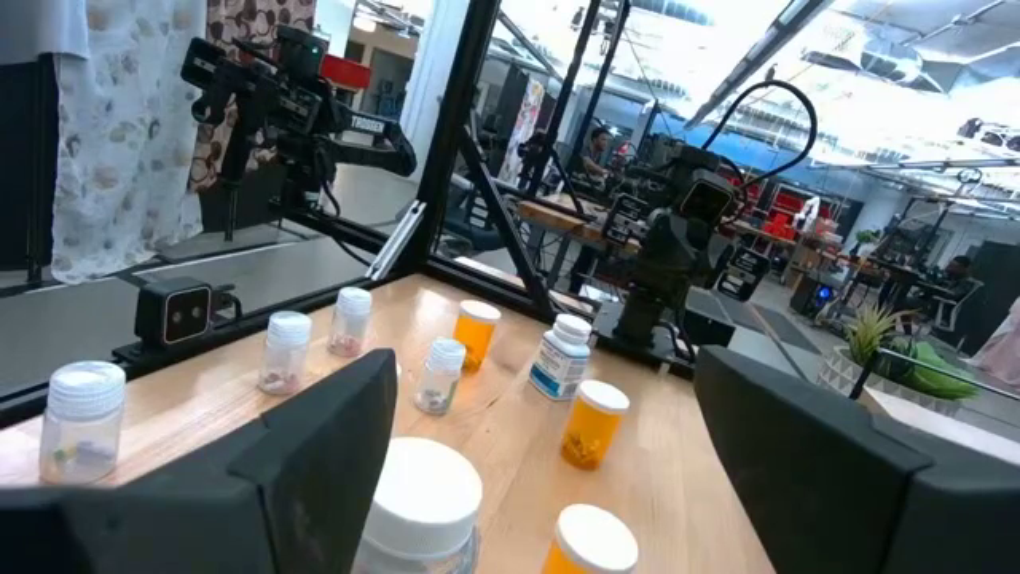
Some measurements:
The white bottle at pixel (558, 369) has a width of 5.4 centimetres.
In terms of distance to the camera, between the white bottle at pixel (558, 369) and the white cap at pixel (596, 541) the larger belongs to the white bottle.
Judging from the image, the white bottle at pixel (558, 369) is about 8.9 centimetres long.
